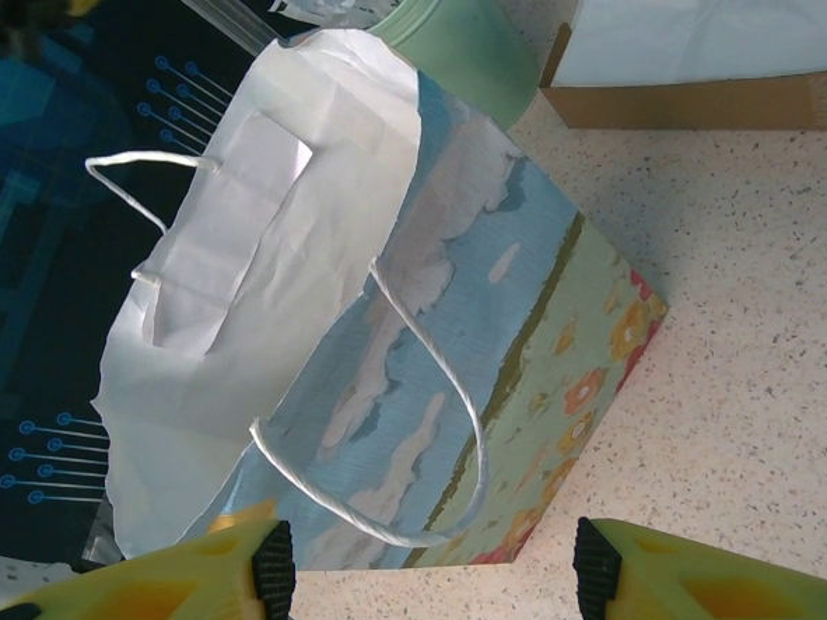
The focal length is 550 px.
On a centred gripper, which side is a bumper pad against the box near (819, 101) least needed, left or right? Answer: left
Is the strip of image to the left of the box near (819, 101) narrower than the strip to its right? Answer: no
